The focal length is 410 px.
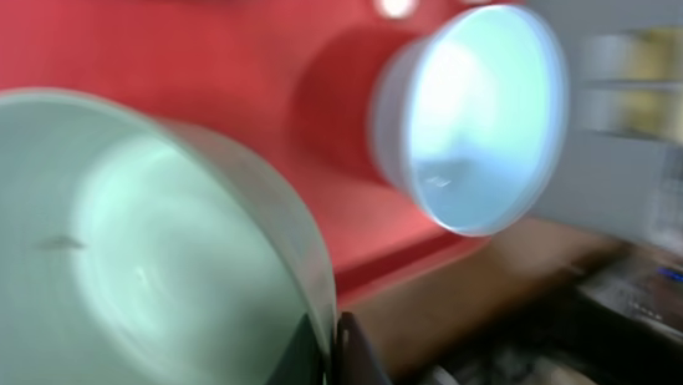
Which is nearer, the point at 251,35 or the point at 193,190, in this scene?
the point at 193,190

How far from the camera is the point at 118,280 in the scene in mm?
134

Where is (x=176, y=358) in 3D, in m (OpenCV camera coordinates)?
(-0.056, 0.056, 0.135)

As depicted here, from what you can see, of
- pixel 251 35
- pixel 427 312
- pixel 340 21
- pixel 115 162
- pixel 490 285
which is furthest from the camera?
pixel 490 285

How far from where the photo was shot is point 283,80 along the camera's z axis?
0.655ft

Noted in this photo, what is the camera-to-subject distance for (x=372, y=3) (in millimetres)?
214

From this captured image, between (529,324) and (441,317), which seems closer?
(441,317)

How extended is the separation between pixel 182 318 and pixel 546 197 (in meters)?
0.257

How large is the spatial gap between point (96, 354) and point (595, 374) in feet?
1.174

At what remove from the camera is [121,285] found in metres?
0.135

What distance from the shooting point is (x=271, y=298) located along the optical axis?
12.9 cm

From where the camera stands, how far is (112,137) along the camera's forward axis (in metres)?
0.120

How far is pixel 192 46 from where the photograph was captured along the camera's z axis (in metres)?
0.175

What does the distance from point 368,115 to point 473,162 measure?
88mm

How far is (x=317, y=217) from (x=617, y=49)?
0.198 meters

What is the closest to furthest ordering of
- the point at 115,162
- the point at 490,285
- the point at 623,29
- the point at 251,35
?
the point at 115,162 → the point at 251,35 → the point at 623,29 → the point at 490,285

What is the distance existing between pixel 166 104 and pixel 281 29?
0.065 m

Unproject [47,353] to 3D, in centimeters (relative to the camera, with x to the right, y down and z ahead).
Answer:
(-8.8, 4.8, 11.8)

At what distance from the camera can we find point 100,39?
0.515 feet

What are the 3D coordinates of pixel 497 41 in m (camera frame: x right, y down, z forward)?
(0.087, -0.084, 0.226)

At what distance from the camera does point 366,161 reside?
236mm

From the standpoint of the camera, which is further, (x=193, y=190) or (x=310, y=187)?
(x=310, y=187)

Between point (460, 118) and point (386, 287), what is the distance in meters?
0.121
